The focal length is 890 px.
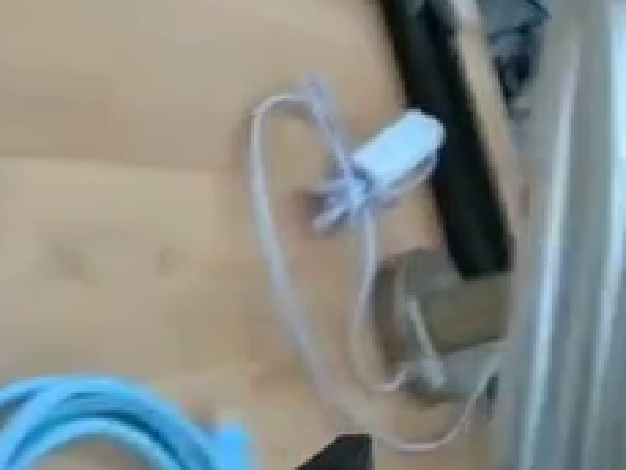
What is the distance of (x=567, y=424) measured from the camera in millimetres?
88

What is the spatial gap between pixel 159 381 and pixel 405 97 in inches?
12.84

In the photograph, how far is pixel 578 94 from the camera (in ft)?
0.307

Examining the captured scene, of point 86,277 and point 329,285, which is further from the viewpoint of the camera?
point 329,285

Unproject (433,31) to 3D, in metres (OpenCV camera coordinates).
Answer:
(0.091, -0.150, 0.664)

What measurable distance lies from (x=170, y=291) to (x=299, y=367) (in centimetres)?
8.6

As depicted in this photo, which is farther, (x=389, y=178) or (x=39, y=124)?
(x=389, y=178)

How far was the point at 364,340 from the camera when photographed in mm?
497

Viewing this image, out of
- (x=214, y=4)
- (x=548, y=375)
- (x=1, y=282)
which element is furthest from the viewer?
(x=214, y=4)

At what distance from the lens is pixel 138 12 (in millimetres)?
435

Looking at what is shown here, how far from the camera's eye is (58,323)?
13.53 inches

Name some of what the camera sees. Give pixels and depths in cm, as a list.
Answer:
- small metal cylinder [446, 307]: 52.5 cm
- plug [345, 195]: 49.7 cm

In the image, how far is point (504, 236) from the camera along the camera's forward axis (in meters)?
0.642

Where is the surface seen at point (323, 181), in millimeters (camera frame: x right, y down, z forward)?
(8, -29, 510)

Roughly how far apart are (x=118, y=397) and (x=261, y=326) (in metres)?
0.107

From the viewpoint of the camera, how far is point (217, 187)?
44.0cm

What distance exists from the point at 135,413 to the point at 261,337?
9.7cm

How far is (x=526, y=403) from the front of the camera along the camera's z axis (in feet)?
0.292
